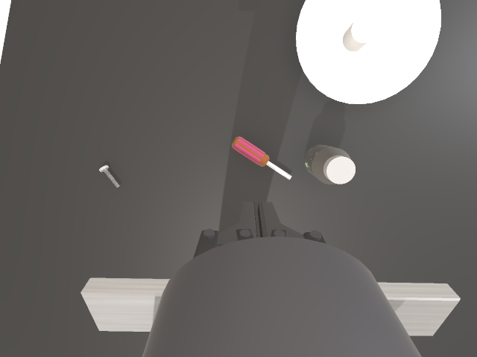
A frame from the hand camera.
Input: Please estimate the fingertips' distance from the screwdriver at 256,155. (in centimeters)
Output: 21.5
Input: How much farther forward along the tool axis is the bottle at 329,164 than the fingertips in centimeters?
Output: 12.3
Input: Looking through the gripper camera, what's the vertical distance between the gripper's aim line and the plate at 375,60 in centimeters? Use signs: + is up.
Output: 6.5
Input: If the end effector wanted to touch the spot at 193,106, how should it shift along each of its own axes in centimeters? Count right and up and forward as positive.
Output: [-7.9, 0.3, 25.5]
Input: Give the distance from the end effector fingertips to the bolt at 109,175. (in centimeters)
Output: 33.2
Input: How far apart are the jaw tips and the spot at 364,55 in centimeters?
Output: 30.2
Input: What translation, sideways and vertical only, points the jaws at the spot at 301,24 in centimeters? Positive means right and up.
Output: [7.0, 10.6]
